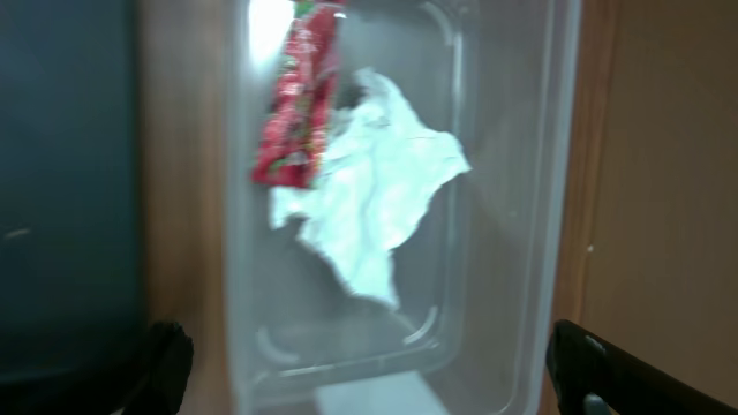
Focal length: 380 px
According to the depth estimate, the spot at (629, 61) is 353 millimeters from the camera.
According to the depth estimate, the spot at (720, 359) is 292 millimeters from the camera.
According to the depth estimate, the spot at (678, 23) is 317 millimeters from the camera.
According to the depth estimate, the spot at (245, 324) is 267 millimeters from the camera.
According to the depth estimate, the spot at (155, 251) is 241 millimeters from the camera.
